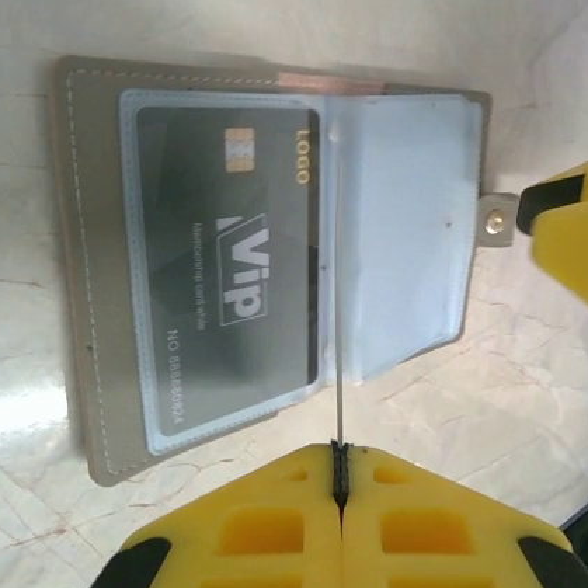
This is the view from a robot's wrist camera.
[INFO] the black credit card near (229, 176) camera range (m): 0.14
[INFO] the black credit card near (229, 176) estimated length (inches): 3
